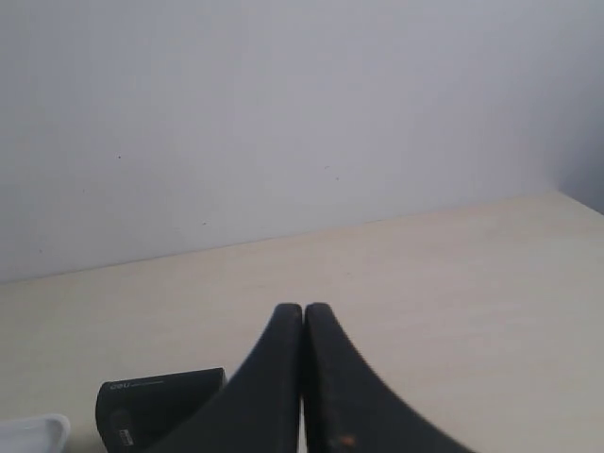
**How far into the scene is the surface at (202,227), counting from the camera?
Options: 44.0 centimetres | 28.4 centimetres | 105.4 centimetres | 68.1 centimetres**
68.1 centimetres

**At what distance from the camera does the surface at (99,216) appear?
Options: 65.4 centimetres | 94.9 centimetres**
65.4 centimetres

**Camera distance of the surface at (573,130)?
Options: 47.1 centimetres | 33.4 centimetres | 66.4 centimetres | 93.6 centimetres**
66.4 centimetres

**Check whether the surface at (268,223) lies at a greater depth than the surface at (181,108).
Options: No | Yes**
Yes

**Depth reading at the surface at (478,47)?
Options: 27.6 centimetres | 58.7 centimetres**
58.7 centimetres

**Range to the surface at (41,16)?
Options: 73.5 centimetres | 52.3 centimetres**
52.3 centimetres

